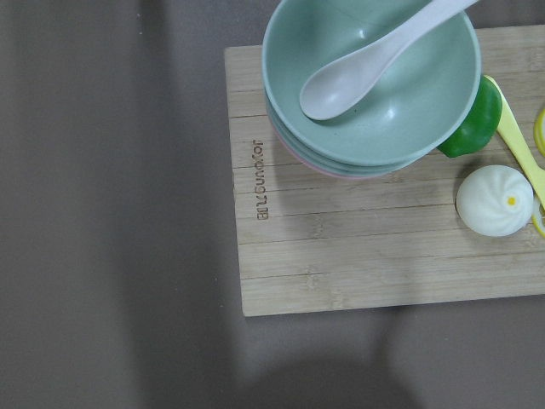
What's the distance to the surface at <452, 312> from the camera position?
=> Roughly 35.5cm.
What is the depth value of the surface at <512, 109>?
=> Roughly 35.4cm.
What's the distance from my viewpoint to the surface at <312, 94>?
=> Roughly 28.9cm.
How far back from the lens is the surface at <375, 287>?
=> Roughly 35.0cm.
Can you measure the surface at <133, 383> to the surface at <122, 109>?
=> Roughly 24.8cm.
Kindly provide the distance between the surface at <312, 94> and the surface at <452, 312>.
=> Roughly 23.2cm.
